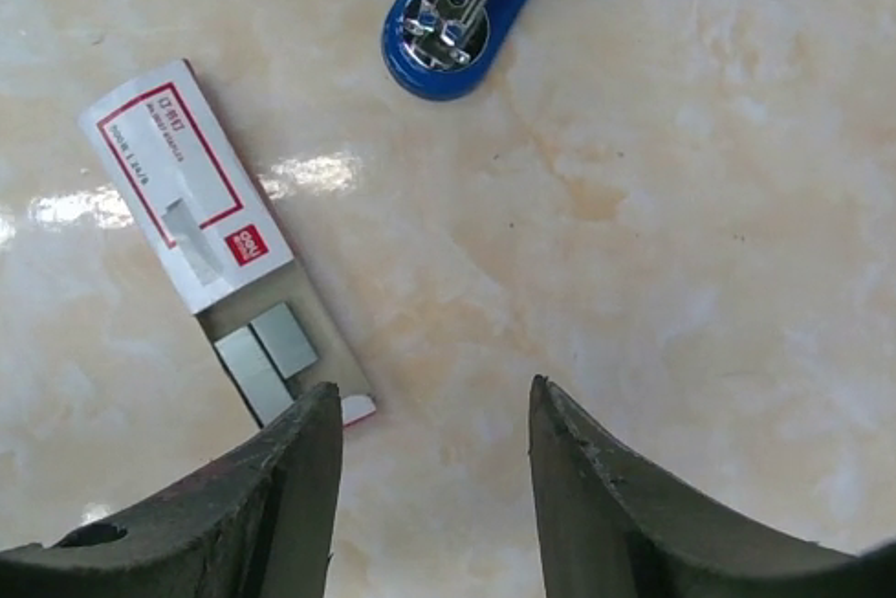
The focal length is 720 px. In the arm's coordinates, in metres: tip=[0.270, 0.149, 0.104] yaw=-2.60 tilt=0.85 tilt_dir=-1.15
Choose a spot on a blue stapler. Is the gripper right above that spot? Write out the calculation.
Blue stapler: pixel (451, 15)
Spot straight below the gripper: (401, 357)
Gap right in the image ≈ 0.012 m
Gap up in the image ≈ 0.103 m
Image right, in the arm's axes = (cos(yaw), sin(yaw)) = (cos(-2.60), sin(-2.60)) = (-0.857, -0.516)
Image up, in the arm's axes = (-sin(yaw), cos(yaw)) = (0.516, -0.857)
Move = gap right · image right + gap up · image up = 0.012 · (-0.857, -0.516) + 0.103 · (0.516, -0.857) = (0.043, -0.094) m
Goal = tip + move = (0.270, 0.149) + (0.043, -0.094) = (0.313, 0.055) m
Length of the move = √(0.043² + (-0.094)²) = 0.103 m
Lined up (within 0.02 m)? 0.103 ≥ 0.02, so no
